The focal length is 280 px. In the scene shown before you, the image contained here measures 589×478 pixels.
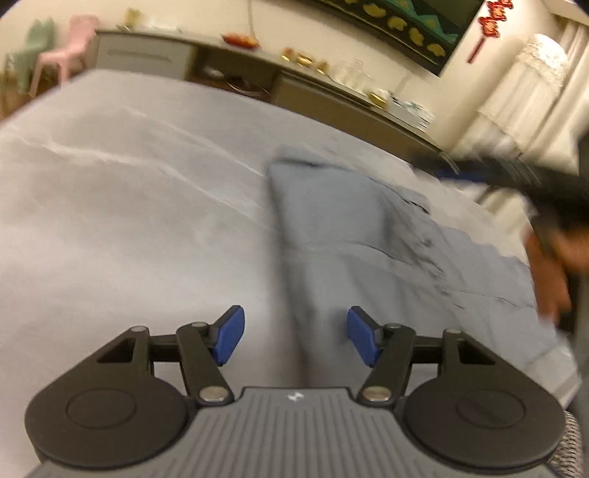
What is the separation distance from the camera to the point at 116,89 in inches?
12.26

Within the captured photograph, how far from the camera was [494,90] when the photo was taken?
144.7 cm

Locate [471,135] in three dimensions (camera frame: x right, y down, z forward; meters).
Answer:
(1.285, -0.830, 1.556)

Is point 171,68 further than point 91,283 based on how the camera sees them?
Yes

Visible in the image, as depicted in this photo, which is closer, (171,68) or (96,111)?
(96,111)

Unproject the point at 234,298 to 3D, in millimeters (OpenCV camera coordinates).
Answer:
(-39, 32, 174)

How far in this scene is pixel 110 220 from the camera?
0.556 ft

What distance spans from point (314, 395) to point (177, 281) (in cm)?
13.2

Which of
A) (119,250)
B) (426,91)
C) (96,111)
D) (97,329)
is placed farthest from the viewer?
(426,91)

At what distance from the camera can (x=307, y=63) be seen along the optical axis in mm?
1375

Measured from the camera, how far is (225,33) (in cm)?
122.0

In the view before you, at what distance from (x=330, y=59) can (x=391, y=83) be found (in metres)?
0.451

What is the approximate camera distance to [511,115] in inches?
49.34

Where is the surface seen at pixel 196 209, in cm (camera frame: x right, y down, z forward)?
(-8.1, -3.3, 21.3)

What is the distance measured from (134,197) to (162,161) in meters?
0.062

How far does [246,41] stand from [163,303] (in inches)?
62.96

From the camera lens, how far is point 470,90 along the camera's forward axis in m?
1.491

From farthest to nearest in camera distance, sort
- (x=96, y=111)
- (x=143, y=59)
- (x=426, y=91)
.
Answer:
1. (x=426, y=91)
2. (x=143, y=59)
3. (x=96, y=111)

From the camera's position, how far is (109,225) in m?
0.166

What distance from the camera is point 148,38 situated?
933 mm

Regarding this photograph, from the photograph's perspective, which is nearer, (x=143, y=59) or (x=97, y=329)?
(x=97, y=329)

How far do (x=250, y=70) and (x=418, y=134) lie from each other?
111.9 centimetres

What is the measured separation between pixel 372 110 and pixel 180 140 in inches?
56.22
